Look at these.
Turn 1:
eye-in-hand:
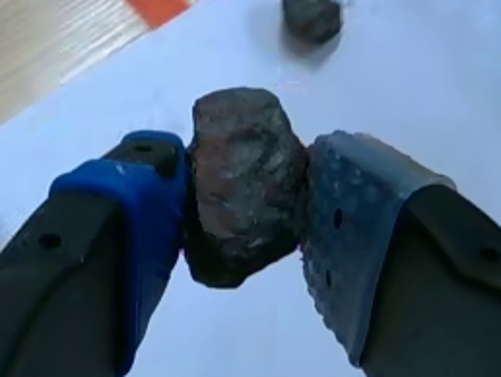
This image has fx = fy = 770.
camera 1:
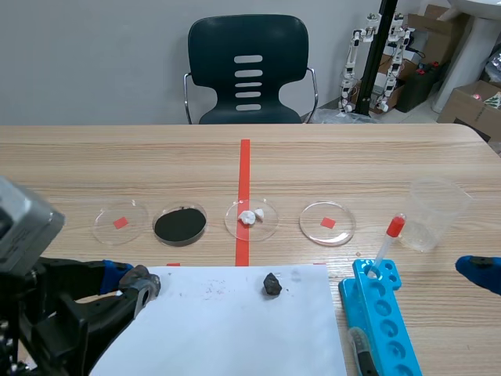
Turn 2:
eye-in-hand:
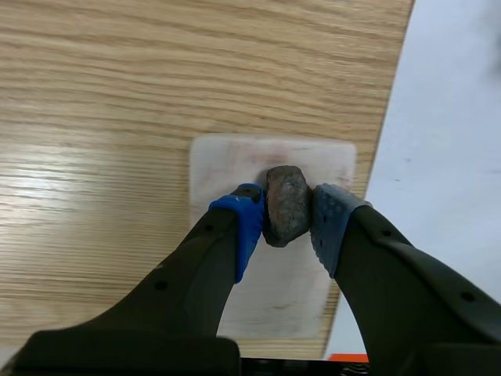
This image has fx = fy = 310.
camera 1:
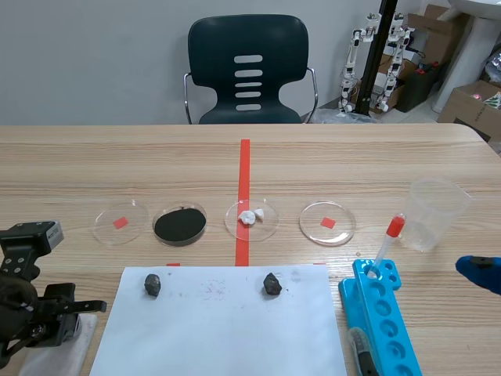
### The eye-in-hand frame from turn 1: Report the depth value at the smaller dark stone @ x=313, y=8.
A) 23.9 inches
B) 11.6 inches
B

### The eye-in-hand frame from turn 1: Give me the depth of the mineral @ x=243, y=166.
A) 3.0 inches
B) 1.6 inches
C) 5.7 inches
C

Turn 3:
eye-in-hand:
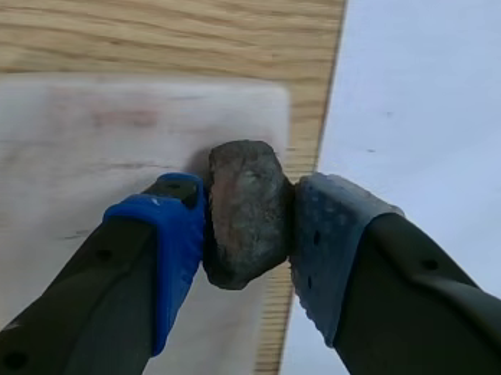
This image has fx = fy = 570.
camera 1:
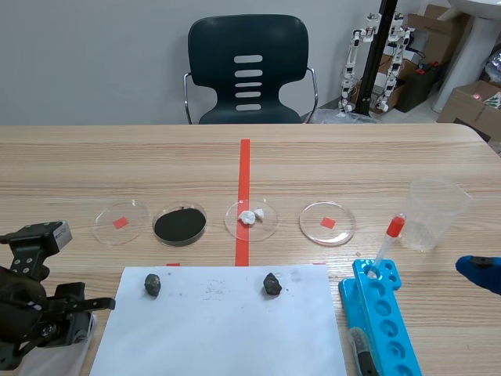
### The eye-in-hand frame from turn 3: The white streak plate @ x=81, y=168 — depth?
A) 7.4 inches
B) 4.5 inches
B

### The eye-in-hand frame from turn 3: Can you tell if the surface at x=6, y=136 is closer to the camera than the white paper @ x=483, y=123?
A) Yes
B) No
A

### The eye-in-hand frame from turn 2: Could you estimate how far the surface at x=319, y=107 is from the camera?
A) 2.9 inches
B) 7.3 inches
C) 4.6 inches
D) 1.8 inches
C

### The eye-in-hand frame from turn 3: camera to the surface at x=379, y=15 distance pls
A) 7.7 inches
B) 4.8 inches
B

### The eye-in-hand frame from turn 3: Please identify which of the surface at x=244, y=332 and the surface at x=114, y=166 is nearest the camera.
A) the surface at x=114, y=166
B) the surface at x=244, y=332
A

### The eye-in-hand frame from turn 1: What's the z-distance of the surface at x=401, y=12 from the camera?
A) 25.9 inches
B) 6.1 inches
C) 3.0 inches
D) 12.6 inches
D

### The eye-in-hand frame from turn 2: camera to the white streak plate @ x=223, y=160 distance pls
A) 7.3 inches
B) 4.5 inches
B

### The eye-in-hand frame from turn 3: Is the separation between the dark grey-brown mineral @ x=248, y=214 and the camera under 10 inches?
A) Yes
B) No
A

